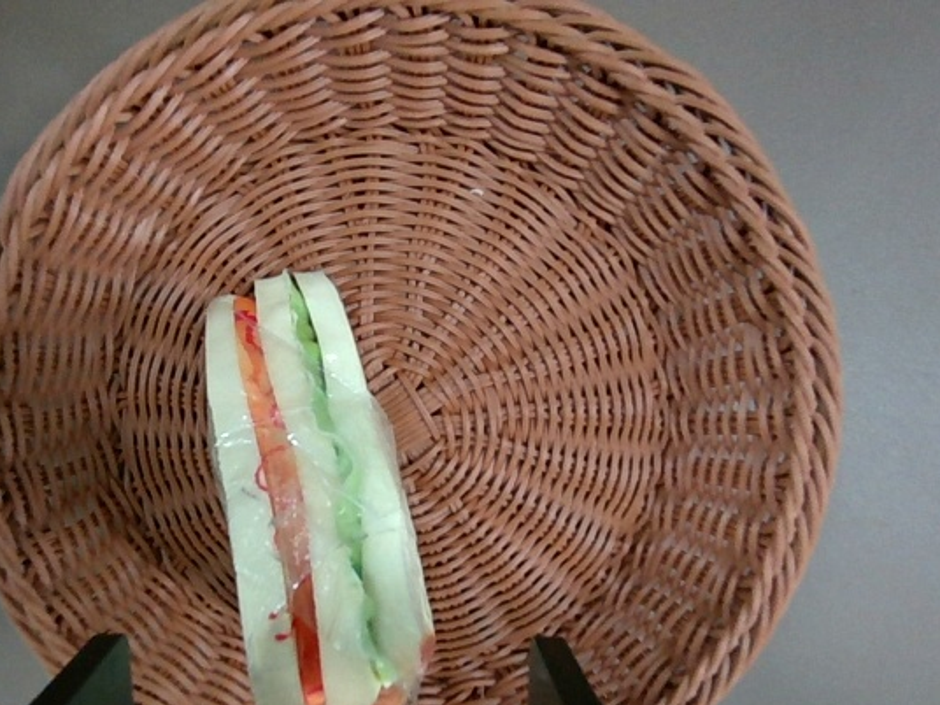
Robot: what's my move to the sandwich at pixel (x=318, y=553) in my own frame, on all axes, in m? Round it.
0.01 to the left; 0.02 up; 0.02 forward
